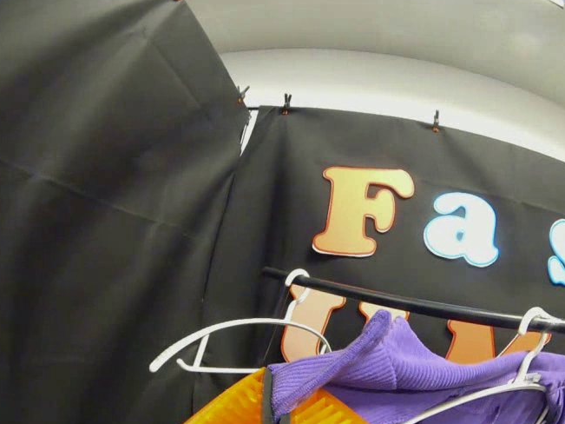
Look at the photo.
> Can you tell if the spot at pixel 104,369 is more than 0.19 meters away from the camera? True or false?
true
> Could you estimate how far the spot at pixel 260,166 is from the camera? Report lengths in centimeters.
98.1 centimeters
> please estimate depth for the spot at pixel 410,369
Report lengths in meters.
0.116 meters
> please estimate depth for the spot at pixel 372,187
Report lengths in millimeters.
809 millimeters
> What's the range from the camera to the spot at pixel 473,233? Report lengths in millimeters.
630 millimeters
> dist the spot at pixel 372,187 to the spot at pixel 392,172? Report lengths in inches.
3.4 inches
